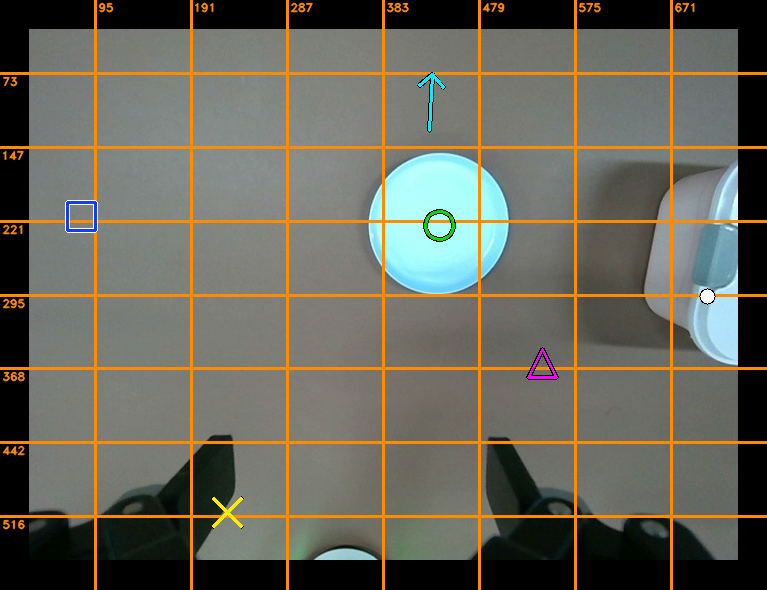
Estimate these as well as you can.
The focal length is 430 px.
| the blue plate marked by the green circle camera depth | 58.2 cm |
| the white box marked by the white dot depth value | 45.3 cm |
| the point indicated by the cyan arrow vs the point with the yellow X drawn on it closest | the point indicated by the cyan arrow |
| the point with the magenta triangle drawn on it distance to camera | 62.8 cm |
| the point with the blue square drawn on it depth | 58.0 cm |
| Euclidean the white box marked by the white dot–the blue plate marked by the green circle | 31.5 cm |
